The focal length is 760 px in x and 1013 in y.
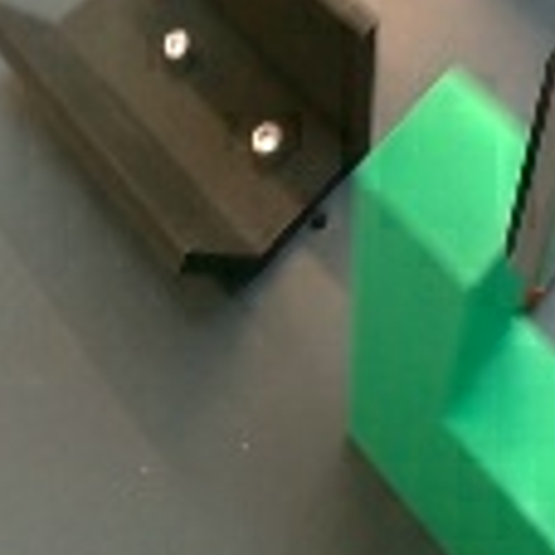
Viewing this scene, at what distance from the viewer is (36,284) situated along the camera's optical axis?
0.264 meters

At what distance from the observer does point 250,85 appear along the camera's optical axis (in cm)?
28.6

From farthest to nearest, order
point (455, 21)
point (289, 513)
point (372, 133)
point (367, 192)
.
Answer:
point (455, 21) > point (372, 133) > point (289, 513) > point (367, 192)

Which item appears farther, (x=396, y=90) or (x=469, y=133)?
(x=396, y=90)

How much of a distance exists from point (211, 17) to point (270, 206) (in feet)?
0.245

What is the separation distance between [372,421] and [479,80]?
0.413 ft

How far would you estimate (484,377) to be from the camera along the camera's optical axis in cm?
18.2

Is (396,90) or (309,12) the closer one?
(309,12)

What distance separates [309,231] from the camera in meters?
0.266

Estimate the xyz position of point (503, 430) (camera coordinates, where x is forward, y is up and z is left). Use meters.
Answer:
(0.176, -0.027, -0.053)

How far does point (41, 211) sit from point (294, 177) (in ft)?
0.298

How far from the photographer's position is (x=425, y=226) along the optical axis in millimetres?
146

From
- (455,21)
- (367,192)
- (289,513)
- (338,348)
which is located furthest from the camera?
(455,21)

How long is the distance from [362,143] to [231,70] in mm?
56

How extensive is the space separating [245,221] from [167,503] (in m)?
0.075

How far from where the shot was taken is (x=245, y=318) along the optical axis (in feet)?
0.832

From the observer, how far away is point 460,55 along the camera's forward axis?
0.964ft

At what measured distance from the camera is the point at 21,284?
0.867 ft

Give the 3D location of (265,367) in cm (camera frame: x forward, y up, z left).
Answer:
(24.6, -2.1, 0.4)

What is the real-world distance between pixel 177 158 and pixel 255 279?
46 mm

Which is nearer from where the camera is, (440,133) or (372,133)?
(440,133)

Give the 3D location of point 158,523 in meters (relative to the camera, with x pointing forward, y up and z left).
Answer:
(0.228, -0.054, 0.035)

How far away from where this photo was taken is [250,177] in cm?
26.9
